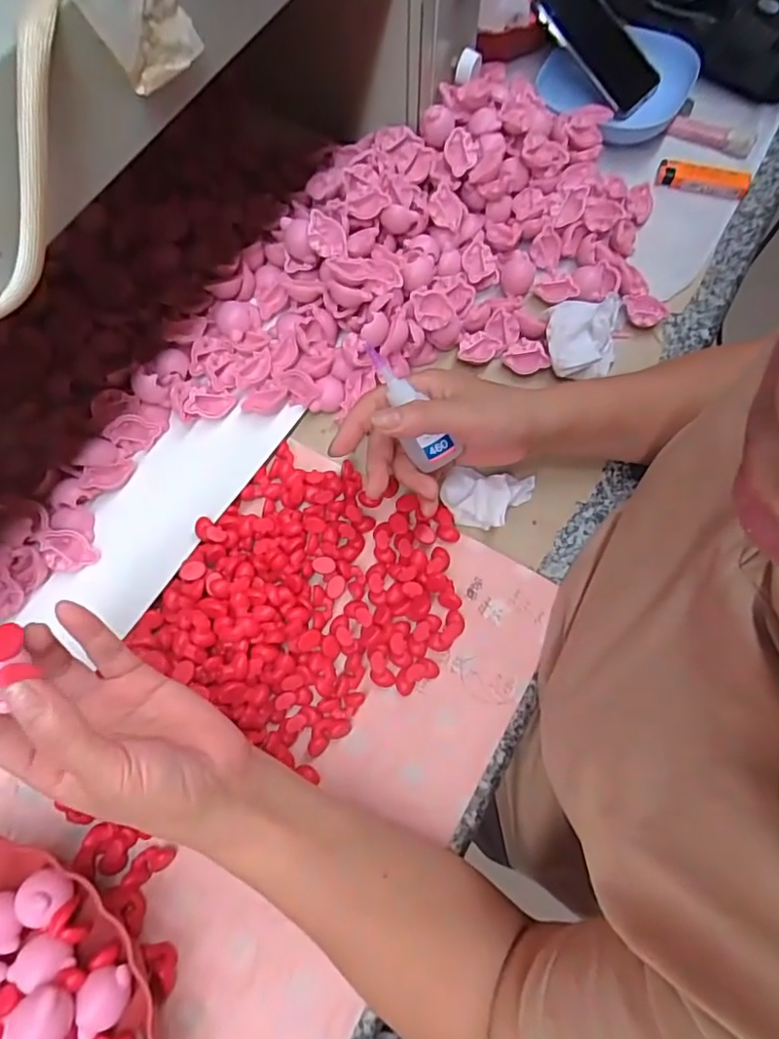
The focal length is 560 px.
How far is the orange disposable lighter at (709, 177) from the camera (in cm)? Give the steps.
Endpoints: (657, 171), (749, 187)
Physical span ≈ 8.7 cm
Span in pixels = √((749 − 657)² + (187 − 171)²) = 93 px
Distance from the camera = focal length × physical span ÷ span in pixels = 560 × 8.7 ÷ 93 = 52.4 cm
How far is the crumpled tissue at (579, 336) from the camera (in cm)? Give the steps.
Endpoints: (583, 301), (583, 378)
Physical span ≈ 6.2 cm
Span in pixels = 378 − 301 = 77 px
Distance from the camera = focal length × physical span ÷ span in pixels = 560 × 6.2 ÷ 77 = 45.1 cm
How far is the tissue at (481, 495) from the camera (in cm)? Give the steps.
Endpoints: (441, 486), (531, 497)
Physical span ≈ 6.8 cm
Span in pixels = √((531 − 441)² + (497 − 486)²) = 91 px
Distance from the camera = focal length × physical span ÷ span in pixels = 560 × 6.8 ÷ 91 = 41.8 cm
